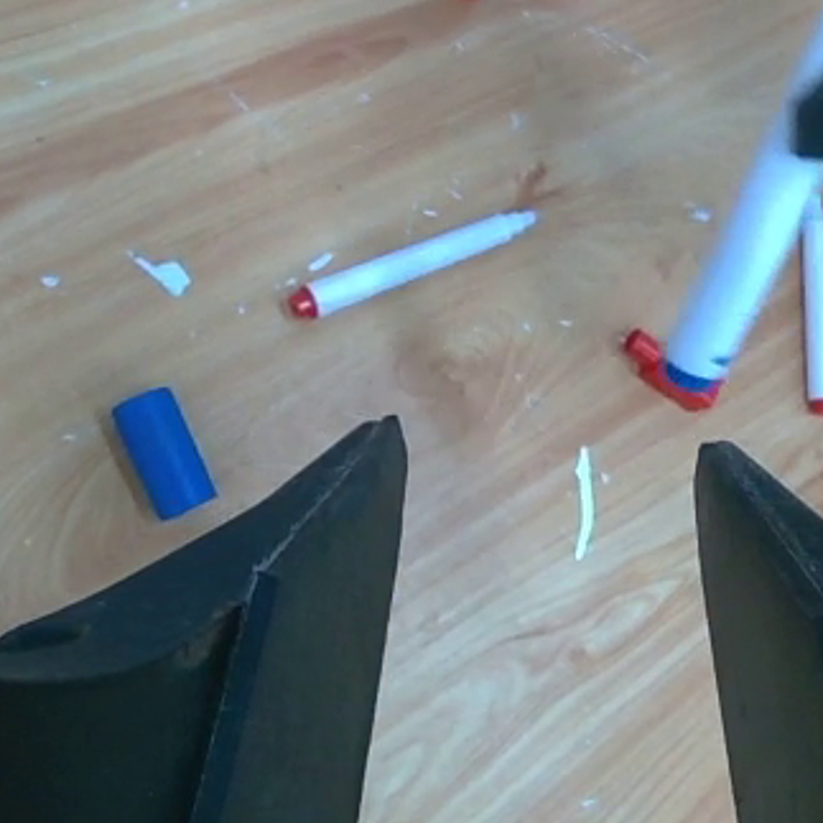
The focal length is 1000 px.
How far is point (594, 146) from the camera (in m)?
0.336
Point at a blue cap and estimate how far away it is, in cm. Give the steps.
Location: (166, 449)
Endpoints: (137, 396), (188, 513)
Apparent size = sqrt((188 - 137)^2 + (513 - 396)^2) = 128 px
True size: about 3.1 cm
Distance = focal length * true size / apparent size = 1000 * 3.1 / 128 = 24.2 cm
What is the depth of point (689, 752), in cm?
30.3
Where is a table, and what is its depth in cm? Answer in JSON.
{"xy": [29, 11], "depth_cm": 26.2}
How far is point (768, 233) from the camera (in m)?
0.210
